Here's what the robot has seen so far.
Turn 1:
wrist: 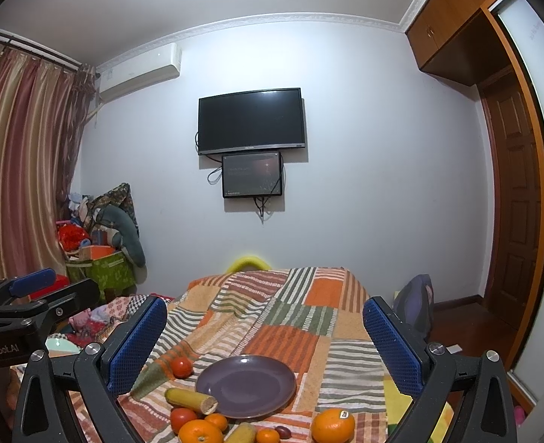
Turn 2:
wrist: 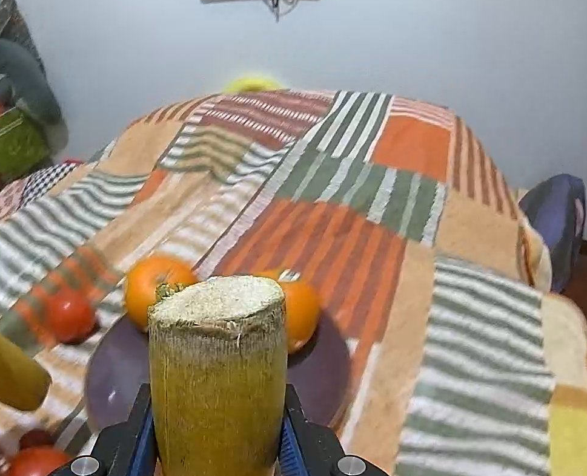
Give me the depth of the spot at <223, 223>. 40.2 centimeters
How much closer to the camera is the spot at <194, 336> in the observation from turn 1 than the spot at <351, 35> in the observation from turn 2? 62.6 centimeters
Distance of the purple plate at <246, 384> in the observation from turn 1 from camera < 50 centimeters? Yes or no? yes
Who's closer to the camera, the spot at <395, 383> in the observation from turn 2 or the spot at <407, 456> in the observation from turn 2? the spot at <407, 456> in the observation from turn 2
